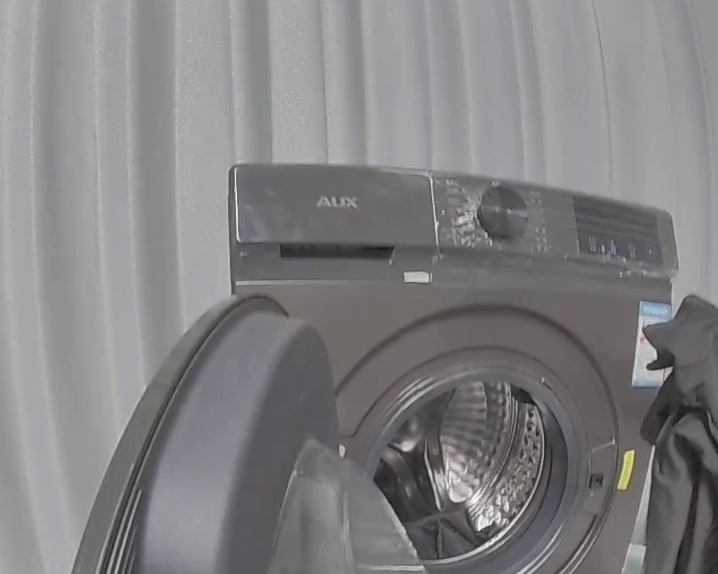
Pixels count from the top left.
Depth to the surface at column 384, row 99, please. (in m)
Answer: 1.068
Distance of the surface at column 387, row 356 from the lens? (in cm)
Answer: 52.3
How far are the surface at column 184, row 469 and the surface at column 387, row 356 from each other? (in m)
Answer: 0.408
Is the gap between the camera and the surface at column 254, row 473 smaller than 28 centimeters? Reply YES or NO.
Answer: YES.
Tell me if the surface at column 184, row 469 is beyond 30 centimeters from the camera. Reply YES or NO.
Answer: NO.
